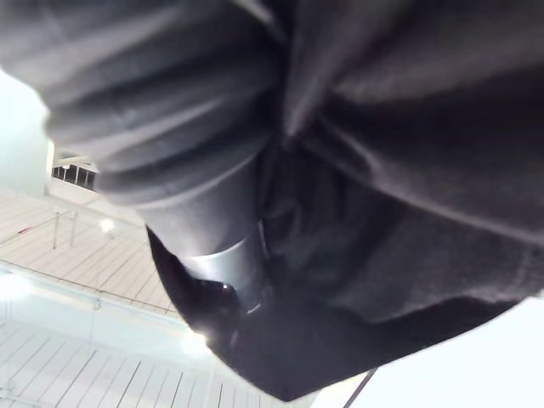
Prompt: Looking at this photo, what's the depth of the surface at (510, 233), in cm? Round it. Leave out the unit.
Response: 7

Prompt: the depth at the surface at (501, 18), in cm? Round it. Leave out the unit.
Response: 5

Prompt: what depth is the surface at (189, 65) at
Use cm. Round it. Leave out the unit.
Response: 5

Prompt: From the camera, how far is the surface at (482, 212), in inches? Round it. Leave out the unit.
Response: 3

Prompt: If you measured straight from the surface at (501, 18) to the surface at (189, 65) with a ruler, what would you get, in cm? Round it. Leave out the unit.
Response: 7

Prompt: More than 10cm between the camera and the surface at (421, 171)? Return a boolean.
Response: false

